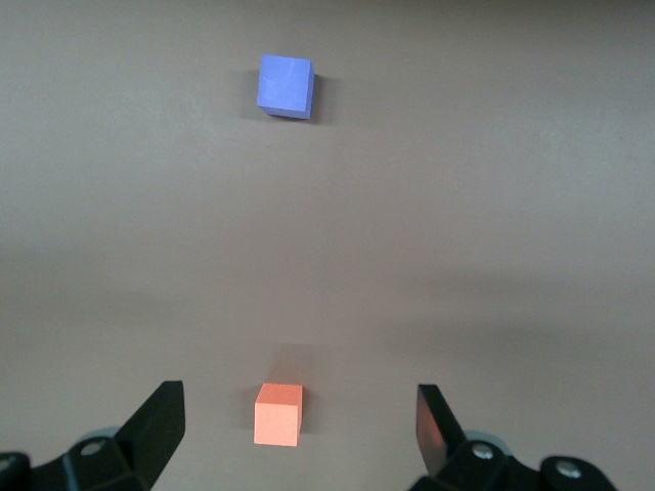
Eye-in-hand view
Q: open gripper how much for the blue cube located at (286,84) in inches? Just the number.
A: 2.5
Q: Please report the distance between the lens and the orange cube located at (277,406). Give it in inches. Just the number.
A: 21.5
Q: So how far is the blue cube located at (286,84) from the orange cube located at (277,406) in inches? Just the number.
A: 16.7
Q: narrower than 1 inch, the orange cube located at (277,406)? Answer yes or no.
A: no
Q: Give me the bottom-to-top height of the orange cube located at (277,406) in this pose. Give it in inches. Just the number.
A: 2.3
